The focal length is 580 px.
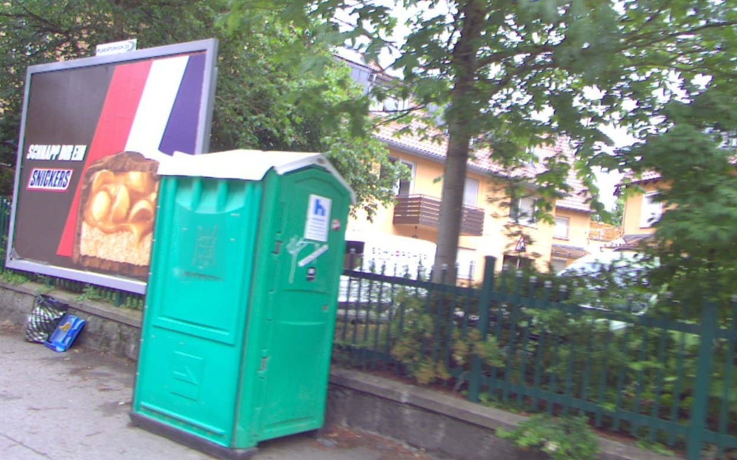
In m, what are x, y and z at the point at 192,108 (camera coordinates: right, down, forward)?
(-1.94, -1.28, 6.52)

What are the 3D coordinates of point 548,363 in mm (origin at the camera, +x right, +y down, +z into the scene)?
(1554, 1103, 4904)

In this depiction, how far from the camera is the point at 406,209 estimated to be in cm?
2320

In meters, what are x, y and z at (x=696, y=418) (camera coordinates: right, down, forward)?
(2.24, 1.24, 3.84)

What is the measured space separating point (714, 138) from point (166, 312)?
3.85 m

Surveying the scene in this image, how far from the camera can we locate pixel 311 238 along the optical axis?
171 inches

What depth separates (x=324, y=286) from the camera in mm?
4476

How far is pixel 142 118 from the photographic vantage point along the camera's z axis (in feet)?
22.8

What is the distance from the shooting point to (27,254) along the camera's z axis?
799 centimetres

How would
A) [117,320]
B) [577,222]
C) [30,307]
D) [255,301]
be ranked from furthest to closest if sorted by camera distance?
[577,222]
[30,307]
[117,320]
[255,301]

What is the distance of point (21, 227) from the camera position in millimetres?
8159

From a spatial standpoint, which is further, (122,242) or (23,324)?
(23,324)

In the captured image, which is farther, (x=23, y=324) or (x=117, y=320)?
(x=23, y=324)

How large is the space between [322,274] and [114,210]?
3.84 m

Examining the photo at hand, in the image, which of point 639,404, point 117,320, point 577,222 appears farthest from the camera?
point 577,222

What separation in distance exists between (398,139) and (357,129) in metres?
3.97

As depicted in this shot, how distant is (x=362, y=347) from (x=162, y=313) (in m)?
1.74

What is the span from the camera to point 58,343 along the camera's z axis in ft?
23.3

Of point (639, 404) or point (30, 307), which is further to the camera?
point (30, 307)

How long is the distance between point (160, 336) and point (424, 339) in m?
2.14

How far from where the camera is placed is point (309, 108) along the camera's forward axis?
13.9 feet

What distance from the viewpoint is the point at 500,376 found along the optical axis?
4842 millimetres

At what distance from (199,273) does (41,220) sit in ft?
16.0
